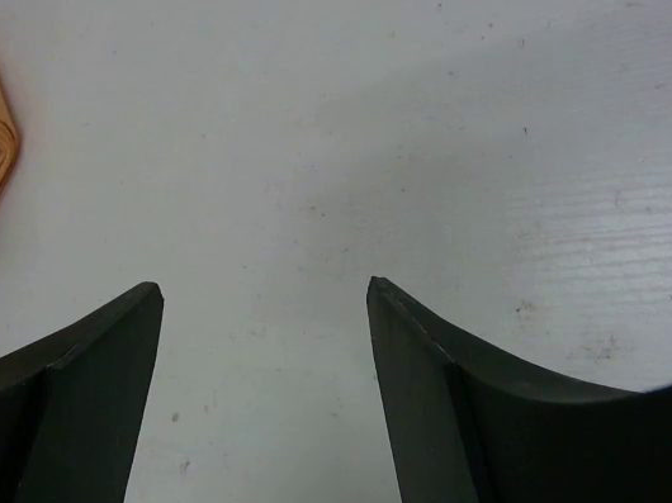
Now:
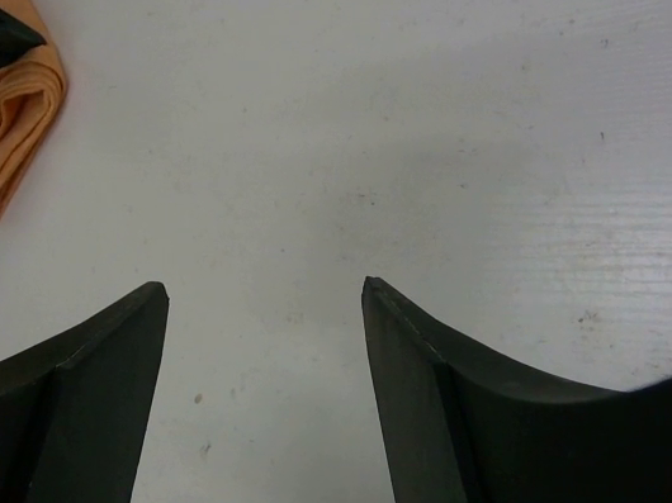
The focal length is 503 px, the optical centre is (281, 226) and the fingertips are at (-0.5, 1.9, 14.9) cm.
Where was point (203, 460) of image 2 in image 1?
[183, 477]
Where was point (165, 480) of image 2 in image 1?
[147, 501]
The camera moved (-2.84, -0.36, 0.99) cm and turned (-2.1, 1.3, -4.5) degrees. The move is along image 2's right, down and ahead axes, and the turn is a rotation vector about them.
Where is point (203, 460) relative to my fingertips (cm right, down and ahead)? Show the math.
Same point in image 1: (183, 477)
Lens distortion: small
With the camera's turn undone = (183, 477) rotated by (2.1, -1.3, 4.5) degrees = (154, 447)
Shift in x = 154 - 203 = -49 px
Pixels from centre = 154 - 281 = -127 px
Depth = (focal length * move right - pixels from centre * move ahead) / shift = (503 * (-2.84) - (-127) * 0.99) / (-49) = (-1428.52 - (-125.73)) / (-49) = -1302.79 / (-49) = 26.6 cm
Right of the camera = (x - centre x) * depth / focal length = (203 - 281) * 26.6 / 503 = -4.1 cm
Down from the camera = (y - centre y) * depth / focal length = (460 - 226) * 26.6 / 503 = 12.4 cm
Offset = (right, down, depth) - fingertips = (-4.1, 12.4, 26.6) - (-0.5, 1.9, 14.9) = (-3.6, 10.5, 11.7) cm
If I closed now, would that point be between the fingertips? no
